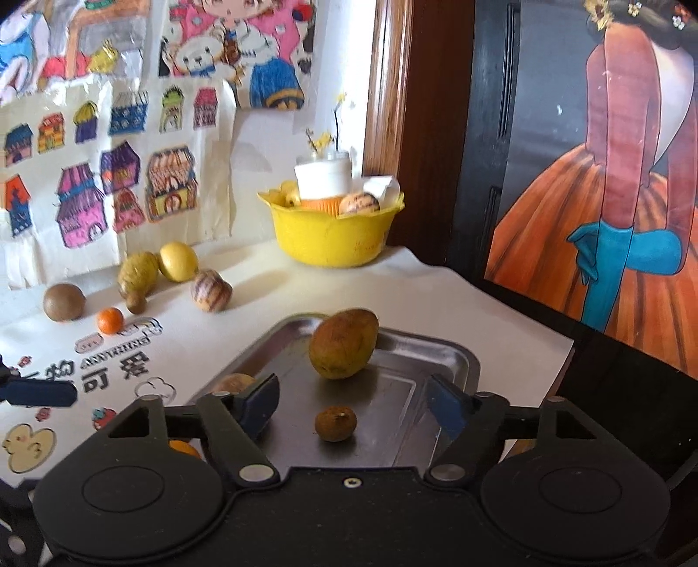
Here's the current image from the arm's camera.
Would the mango located at (343, 343) make it through a 1.4 inches-wide passage? Answer in JSON. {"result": false}
Of the mango located at (343, 343) and the white jar, which lies nearer to the camera? Answer in JSON. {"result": "mango"}
For a two-finger grasp, how wide is the small brown-yellow fruit located at (335, 424) (inches)? Answer in JSON. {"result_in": 1.1}
I'd like to know which is nearer the camera: the metal tray or the small brown fruit located at (136, 302). Answer in JSON. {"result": "metal tray"}
